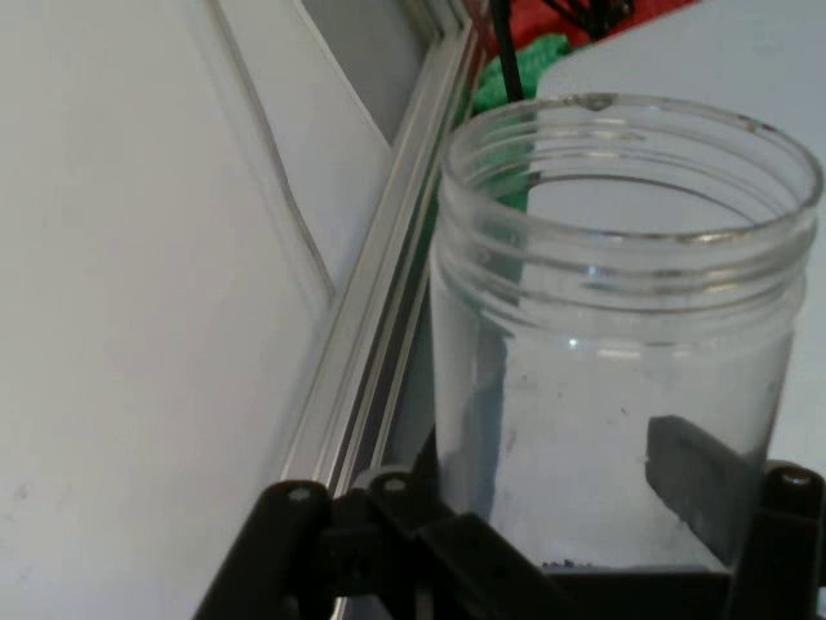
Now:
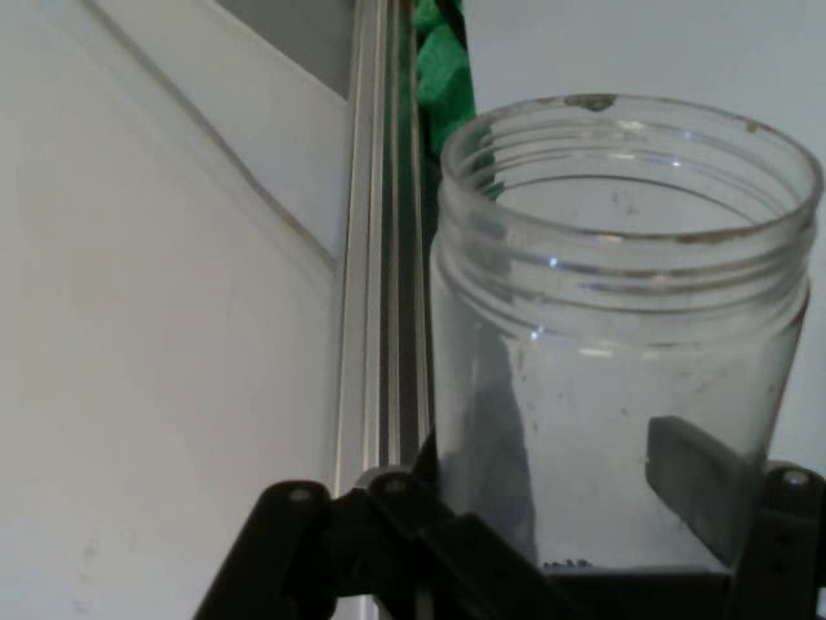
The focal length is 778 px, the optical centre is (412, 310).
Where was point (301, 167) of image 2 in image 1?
[331, 190]
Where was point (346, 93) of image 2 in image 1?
[392, 138]
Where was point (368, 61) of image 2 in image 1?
[423, 117]
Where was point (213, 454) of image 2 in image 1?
[166, 436]
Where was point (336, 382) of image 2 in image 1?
[299, 407]
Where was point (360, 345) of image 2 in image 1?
[337, 381]
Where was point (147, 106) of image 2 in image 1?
[217, 84]
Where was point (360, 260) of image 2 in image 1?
[361, 299]
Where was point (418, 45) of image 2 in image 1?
[471, 120]
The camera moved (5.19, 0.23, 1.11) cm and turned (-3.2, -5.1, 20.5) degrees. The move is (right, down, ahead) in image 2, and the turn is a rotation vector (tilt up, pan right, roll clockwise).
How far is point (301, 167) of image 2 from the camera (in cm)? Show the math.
Match in image 1: (331, 190)
Lens distortion: small
With the camera's turn undone = (331, 190) rotated by (3.2, 5.1, -20.5) degrees = (354, 171)
Disparity in x = 354 - 301 = 53 px
Pixels from centre = 354 - 412 = -58 px
Depth = (focal length * move right - pixels from centre * move ahead) / disparity = (778 * 5.19 - (-58) * 1.11) / 53 = (4037.82 - (-64.38)) / 53 = 4102.2 / 53 = 77.4 cm
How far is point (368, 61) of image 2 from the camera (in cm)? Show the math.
Match in image 1: (423, 117)
Lens distortion: small
With the camera's turn undone = (423, 117) rotated by (3.2, 5.1, -20.5) degrees = (414, 67)
Disparity in x = 414 - 368 = 46 px
Pixels from centre = 414 - 412 = 2 px
Depth = (focal length * move right - pixels from centre * move ahead) / disparity = (778 * 5.19 - 2 * 1.11) / 46 = (4037.82 - 2.22) / 46 = 4035.6 / 46 = 87.7 cm
